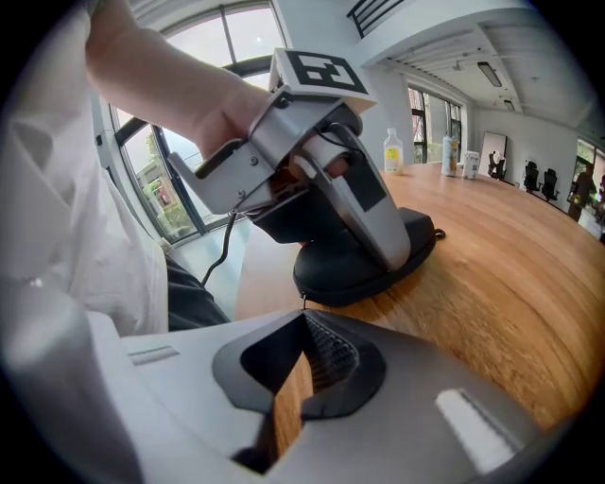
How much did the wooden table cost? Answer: The photo can't show what the table cost.
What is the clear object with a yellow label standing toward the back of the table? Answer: A plastic bottle
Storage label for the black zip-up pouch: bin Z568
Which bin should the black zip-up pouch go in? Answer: Bin Z568
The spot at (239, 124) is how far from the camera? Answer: 9.4 cm
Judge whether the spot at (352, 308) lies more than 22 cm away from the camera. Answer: no
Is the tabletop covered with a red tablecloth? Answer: No, the wooden tabletop is bare.
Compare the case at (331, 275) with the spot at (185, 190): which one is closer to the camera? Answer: the case at (331, 275)
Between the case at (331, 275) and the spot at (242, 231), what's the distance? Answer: 260.6 cm
